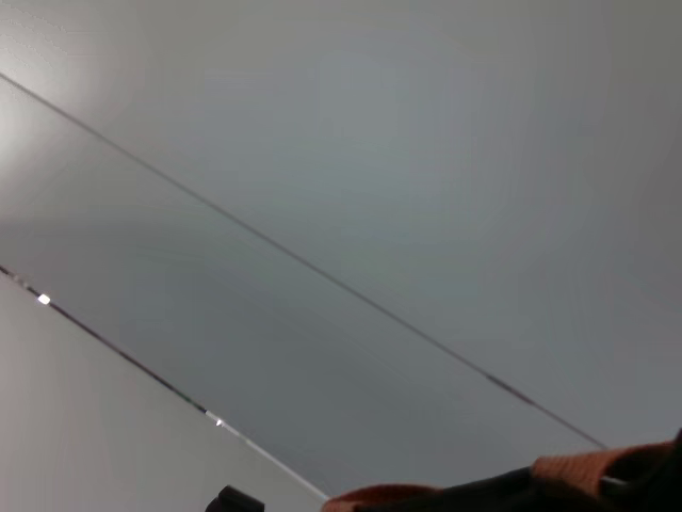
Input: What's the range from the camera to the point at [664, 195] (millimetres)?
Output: 427 millimetres.
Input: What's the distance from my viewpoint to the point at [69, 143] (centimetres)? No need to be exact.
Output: Roughly 73 centimetres.
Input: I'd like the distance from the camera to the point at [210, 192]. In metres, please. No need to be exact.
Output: Maybe 0.66 metres.
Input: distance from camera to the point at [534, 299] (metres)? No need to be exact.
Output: It's 0.53 metres away.
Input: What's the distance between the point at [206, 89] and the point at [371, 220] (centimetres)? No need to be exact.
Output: Estimated: 19 centimetres.
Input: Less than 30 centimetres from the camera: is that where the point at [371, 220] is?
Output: No.
